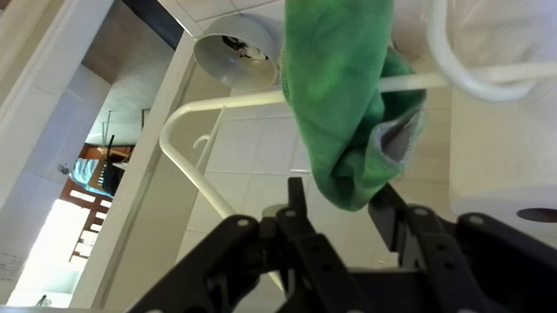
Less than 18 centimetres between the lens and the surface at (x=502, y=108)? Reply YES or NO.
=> NO
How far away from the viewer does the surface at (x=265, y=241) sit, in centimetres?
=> 11.7 centimetres
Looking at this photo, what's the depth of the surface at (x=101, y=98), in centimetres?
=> 311.2 centimetres
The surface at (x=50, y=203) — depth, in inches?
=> 107.0 inches
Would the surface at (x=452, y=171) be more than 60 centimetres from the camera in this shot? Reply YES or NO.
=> NO
